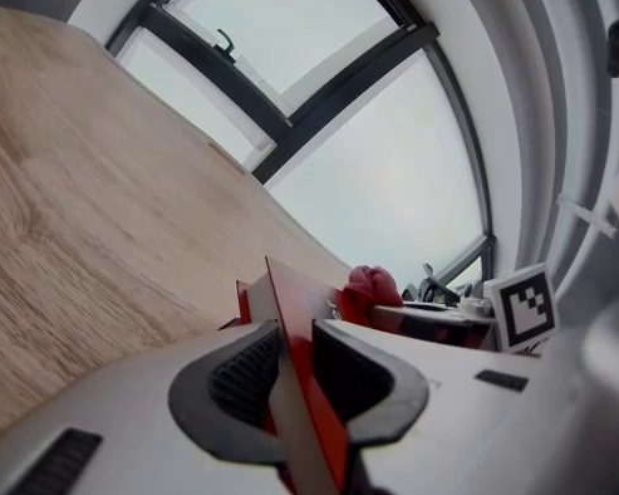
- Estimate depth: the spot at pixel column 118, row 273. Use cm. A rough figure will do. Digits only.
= 9
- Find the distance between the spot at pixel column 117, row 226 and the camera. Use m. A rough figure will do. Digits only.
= 0.10
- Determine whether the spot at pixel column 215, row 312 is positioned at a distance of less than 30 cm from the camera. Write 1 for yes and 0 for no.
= 1
